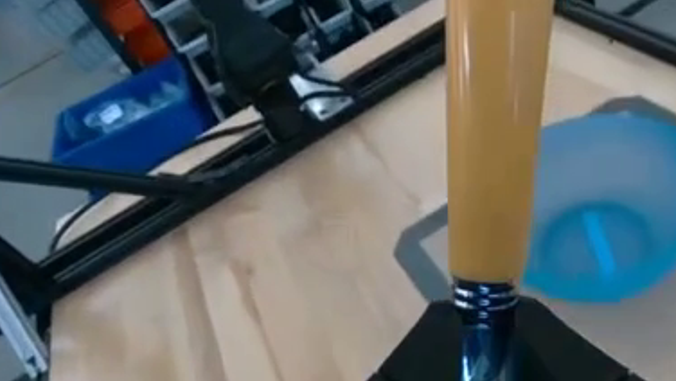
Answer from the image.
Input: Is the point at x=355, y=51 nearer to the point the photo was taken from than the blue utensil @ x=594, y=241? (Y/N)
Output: N
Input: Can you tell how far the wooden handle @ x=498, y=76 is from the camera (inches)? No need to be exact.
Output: It's 3 inches away.
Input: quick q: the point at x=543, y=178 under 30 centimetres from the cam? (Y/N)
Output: N
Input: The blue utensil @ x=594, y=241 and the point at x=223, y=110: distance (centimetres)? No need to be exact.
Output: Looks like 212 centimetres.
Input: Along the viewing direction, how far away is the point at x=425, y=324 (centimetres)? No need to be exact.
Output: It's 9 centimetres away.
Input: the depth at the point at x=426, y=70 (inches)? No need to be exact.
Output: Roughly 30 inches.
